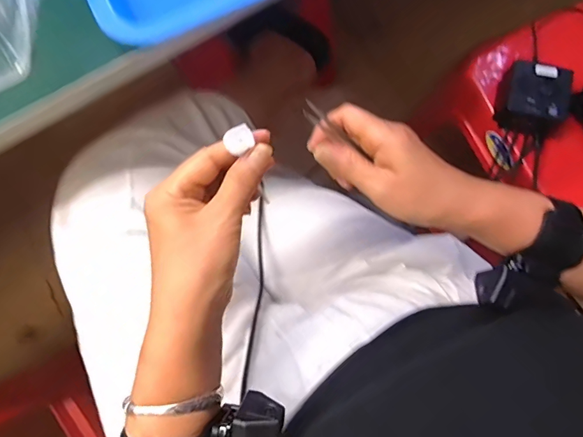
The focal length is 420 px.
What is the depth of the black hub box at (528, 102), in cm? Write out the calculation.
Edges: (496, 97), (571, 97)
Actual size ≈ 9.6 cm
Apparent size = 571 − 496 = 75 px
Distance = focal length × actual size ÷ apparent size = 420 × 9.6 ÷ 75 = 53.8 cm
